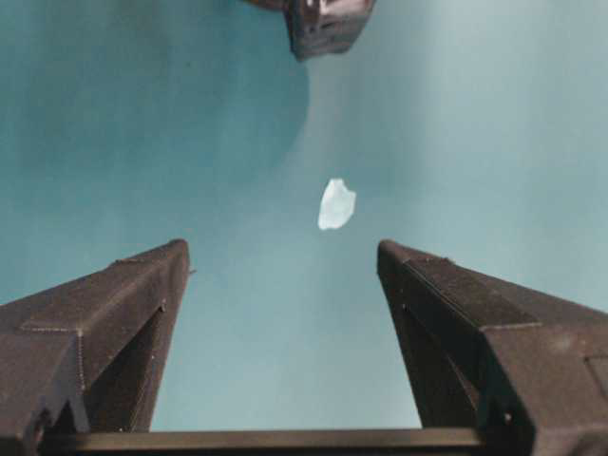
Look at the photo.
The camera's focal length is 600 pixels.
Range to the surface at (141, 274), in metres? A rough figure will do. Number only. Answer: 0.13
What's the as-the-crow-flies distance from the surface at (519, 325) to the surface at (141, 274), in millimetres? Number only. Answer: 76
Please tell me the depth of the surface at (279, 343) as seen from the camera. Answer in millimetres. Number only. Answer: 214
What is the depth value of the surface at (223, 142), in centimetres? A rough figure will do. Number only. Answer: 21
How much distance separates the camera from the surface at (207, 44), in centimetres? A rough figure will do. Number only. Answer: 21
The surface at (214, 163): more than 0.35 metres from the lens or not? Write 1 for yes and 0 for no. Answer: 0
